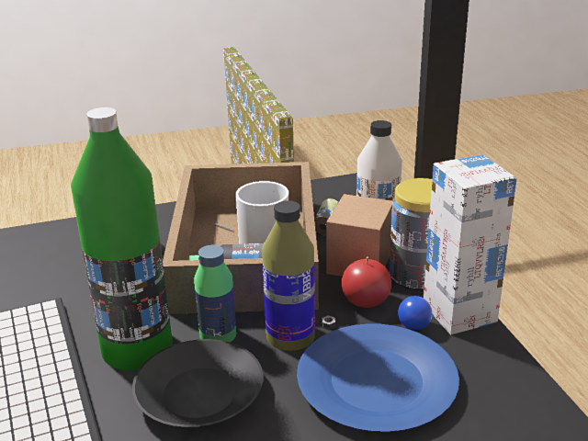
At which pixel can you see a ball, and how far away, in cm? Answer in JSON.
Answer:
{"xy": [415, 312], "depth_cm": 95.5}

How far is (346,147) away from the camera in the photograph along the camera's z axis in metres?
3.511

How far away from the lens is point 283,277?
35.35 inches

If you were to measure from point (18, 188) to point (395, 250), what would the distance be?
2527mm

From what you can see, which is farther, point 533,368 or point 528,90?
point 528,90

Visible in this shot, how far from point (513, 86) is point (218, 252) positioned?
340.3 centimetres

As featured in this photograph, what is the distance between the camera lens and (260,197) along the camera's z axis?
115.7 centimetres

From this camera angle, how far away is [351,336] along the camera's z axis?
953 millimetres

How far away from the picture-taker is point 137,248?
85.0 cm

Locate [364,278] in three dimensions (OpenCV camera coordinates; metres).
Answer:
(0.090, 0.075, 0.991)

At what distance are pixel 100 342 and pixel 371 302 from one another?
0.343 m

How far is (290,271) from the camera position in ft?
2.930

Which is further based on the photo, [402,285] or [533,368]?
[402,285]

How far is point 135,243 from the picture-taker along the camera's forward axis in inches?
33.33

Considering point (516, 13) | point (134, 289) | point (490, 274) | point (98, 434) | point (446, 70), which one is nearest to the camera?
point (98, 434)

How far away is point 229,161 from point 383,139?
92.75 inches

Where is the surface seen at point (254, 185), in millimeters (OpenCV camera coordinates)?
(-59, -52, 1145)

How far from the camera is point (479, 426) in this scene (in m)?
0.832

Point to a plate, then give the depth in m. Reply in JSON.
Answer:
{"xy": [197, 382], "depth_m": 0.897}
